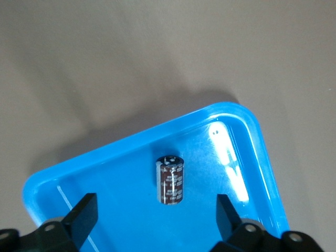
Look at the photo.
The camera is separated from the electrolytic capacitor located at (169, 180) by 20.9 cm.
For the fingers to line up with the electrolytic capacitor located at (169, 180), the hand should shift 1.0 cm right.
